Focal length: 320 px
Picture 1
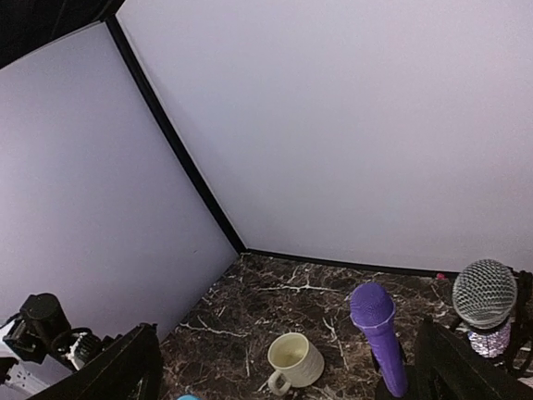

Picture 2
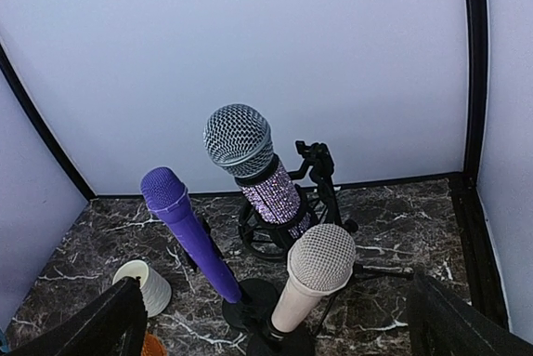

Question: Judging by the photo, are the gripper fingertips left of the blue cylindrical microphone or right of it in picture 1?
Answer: left

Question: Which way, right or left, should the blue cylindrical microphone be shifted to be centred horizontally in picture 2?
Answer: right

